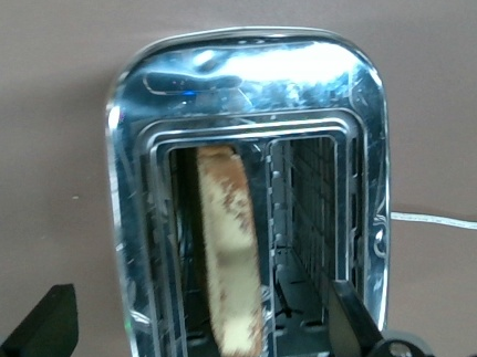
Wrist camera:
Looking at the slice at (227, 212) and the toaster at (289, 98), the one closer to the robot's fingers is the slice.
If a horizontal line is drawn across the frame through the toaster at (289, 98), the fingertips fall below it.
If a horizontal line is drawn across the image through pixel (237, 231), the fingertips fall below it.
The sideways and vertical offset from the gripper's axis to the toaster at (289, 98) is 0.041 m to the right and 0.071 m up.
